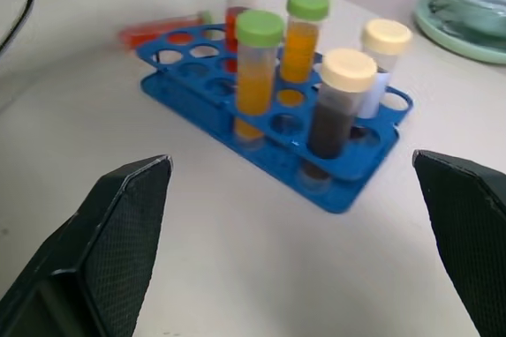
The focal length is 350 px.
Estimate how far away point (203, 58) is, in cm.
32.9
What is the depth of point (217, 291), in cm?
21.8
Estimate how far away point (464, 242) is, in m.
0.076
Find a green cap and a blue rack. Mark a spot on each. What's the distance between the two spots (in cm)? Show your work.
Green cap: at (259, 27), depth ≈ 23.3 cm
Blue rack: at (193, 86), depth ≈ 29.9 cm
Offset in the image plane ≈ 6.3 cm
Depth offset = 29.9 − 23.3 = 6.6 cm
Distance = √(offset in the image plane² + depth offset²) = √(6.3² + 6.6²) = 9.1 cm
